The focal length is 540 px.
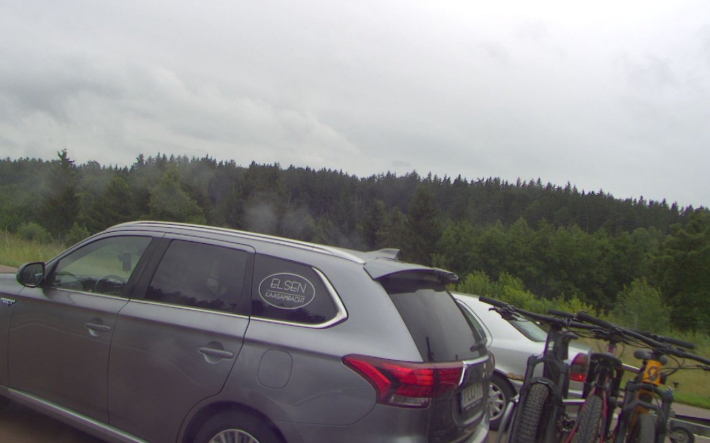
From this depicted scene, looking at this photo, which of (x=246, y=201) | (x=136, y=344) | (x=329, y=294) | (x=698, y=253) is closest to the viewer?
(x=329, y=294)

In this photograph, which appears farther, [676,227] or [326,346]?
[676,227]

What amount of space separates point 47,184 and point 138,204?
1176 cm

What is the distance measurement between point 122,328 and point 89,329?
13.2 inches

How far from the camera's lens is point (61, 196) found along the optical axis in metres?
69.4

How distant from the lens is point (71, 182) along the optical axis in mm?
71362

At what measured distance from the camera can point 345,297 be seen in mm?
2759

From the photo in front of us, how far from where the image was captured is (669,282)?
3866 centimetres

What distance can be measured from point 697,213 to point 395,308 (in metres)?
42.3

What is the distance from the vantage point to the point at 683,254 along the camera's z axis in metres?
36.9

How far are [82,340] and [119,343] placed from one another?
45 cm

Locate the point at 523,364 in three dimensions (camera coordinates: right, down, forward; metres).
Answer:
(0.71, 0.58, 2.35)

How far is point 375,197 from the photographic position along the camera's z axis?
75310mm

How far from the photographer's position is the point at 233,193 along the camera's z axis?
65.3 metres

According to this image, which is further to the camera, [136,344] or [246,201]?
[246,201]

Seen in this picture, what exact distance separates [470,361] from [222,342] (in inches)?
51.5

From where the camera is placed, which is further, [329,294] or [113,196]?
[113,196]

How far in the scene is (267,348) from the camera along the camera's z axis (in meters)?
2.76

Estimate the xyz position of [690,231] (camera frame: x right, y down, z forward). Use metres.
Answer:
(21.86, 0.76, 38.03)

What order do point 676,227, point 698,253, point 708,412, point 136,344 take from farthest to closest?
point 676,227, point 698,253, point 708,412, point 136,344

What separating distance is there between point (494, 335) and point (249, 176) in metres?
66.7

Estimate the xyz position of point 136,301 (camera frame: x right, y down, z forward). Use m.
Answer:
(-1.40, 0.49, 3.32)

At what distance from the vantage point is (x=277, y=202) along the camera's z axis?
55.3 metres
